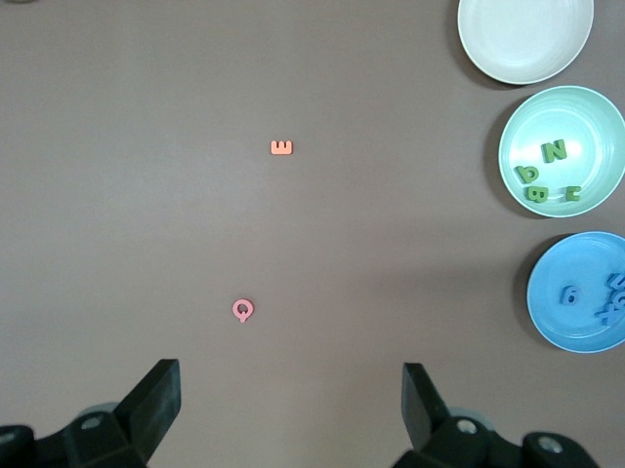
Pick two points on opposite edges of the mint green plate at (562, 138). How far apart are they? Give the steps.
Physical size: about 19.8 cm
Edges: (562, 86), (562, 216)
Size in pixels = 216 - 86 = 130 px
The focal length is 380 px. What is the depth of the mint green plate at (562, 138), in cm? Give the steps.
Distance from the camera = focal length * physical size / size in pixels = 380 * 19.8 / 130 = 57.9 cm
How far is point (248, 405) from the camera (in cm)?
65.1
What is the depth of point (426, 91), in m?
0.591
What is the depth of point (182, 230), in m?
0.622
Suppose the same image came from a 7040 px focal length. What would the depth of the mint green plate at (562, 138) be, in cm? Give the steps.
Distance from the camera = focal length * physical size / size in pixels = 7040 * 19.8 / 130 = 1072.2 cm
